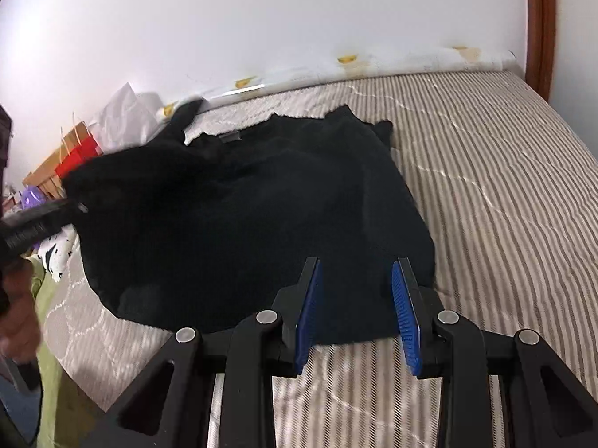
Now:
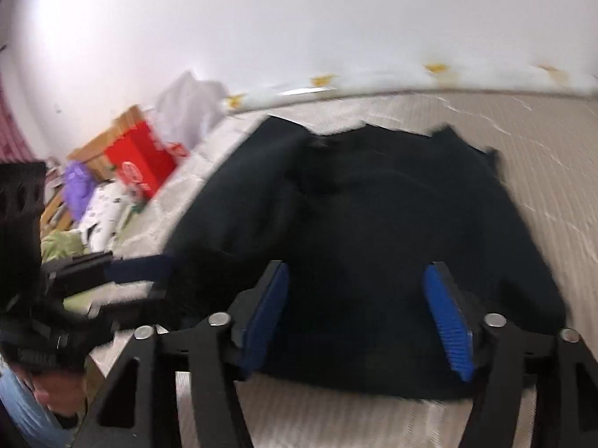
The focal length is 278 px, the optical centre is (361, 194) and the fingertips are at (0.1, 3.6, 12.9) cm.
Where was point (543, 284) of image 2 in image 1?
[422, 241]
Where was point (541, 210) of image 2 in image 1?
[437, 170]
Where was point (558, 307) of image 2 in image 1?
[430, 262]
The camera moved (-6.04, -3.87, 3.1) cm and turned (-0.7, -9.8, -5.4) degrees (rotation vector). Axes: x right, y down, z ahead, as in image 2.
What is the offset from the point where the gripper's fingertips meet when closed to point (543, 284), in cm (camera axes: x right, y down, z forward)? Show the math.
Same point in image 1: (422, 241)
Lens distortion: too large to triangulate
Estimated depth: about 17.3 cm
Right of the camera: about 14.0 cm
Down from the camera: about 6.9 cm
From the fingertips = (right, down, depth) - fingertips = (14.0, 6.9, 17.3) - (0.1, 3.6, 12.9) = (13.9, 3.3, 4.4) cm
Would closing now pinch that exact spot? no
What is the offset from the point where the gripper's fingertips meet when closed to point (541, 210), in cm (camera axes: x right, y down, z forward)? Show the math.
Same point in image 1: (437, 170)
Lens distortion: too large to triangulate
Estimated depth: about 26.2 cm
Right of the camera: about 20.1 cm
Down from the camera: about 1.7 cm
From the fingertips = (right, down, depth) - fingertips = (20.1, 1.7, 26.2) - (0.1, 3.6, 12.9) = (20.0, -1.9, 13.3) cm
Would closing now pinch that exact spot? no
